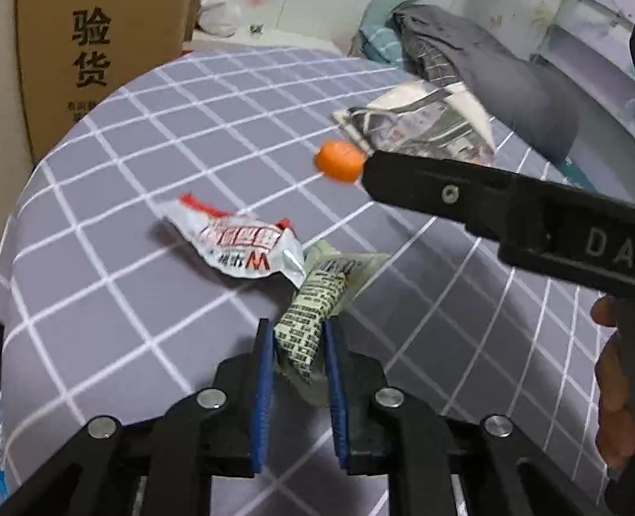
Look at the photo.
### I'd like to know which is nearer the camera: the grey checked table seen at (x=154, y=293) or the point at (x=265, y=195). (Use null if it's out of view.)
the grey checked table seen at (x=154, y=293)

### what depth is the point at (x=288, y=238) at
13.9 cm

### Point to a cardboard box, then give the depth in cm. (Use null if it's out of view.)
(x=101, y=42), 63.3 cm

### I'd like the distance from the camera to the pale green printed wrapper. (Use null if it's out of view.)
12.7 cm

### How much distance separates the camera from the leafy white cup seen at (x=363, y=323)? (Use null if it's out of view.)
null

